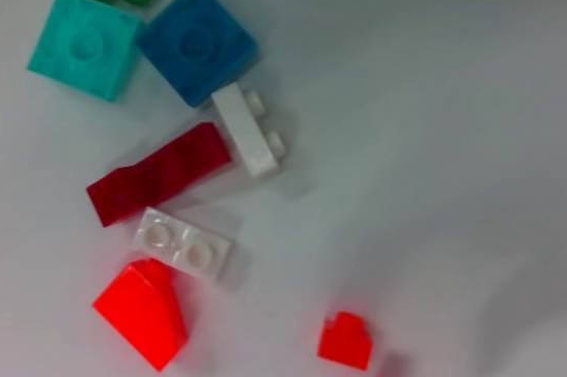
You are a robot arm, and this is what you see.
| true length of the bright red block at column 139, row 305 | 3.1 centimeters. |
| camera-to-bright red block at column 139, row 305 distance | 20.2 centimeters. |
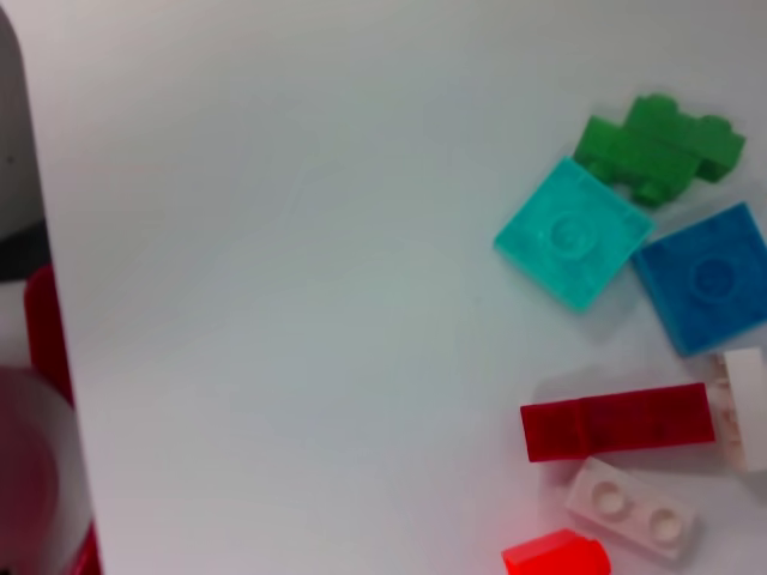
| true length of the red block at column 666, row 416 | 4.8 centimeters. |
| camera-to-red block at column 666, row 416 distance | 19.1 centimeters. |
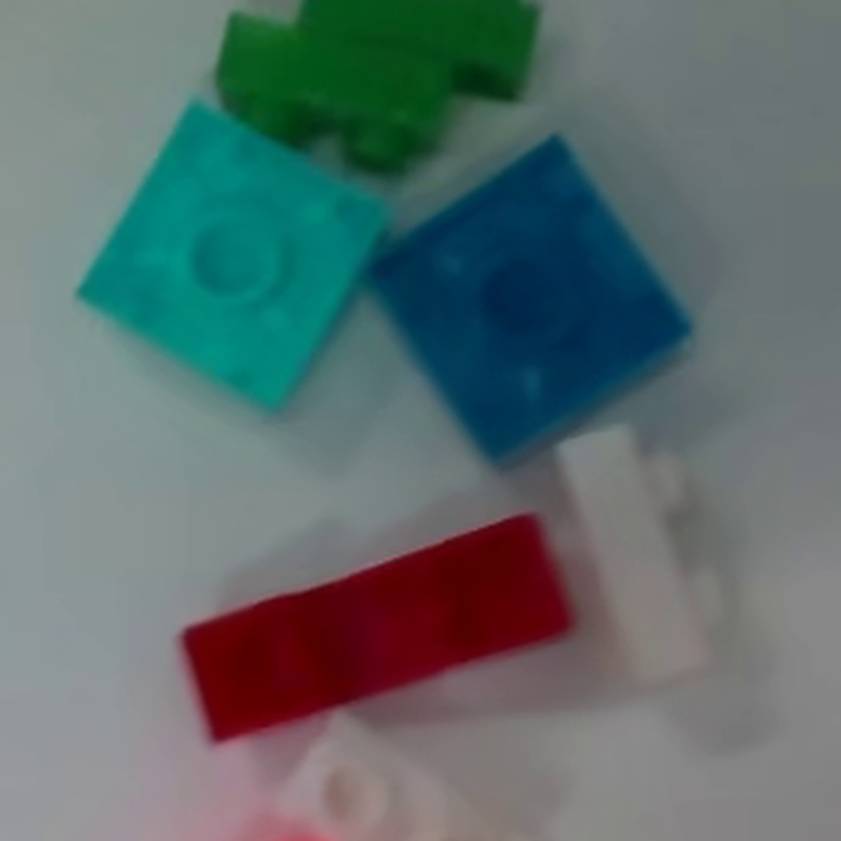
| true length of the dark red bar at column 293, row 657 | 4.8 centimeters. |
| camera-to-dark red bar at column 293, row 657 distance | 23.3 centimeters. |
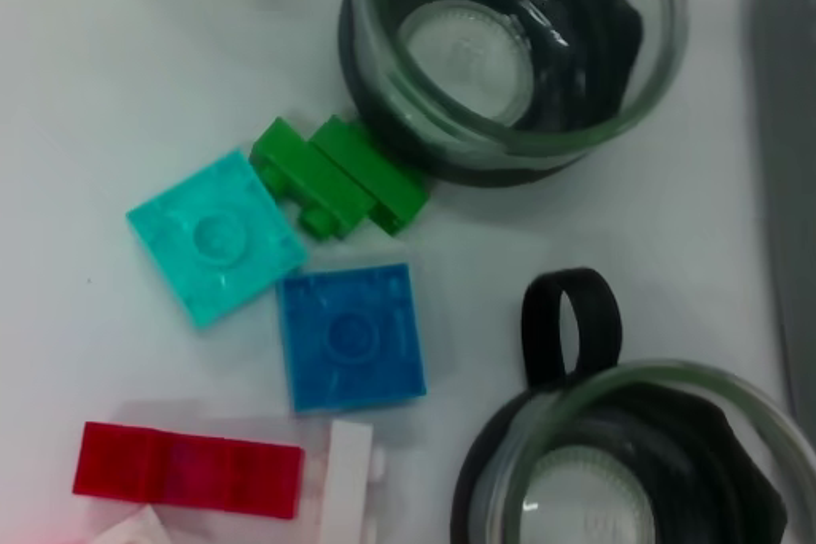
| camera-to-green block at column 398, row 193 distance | 23.3 centimeters. |
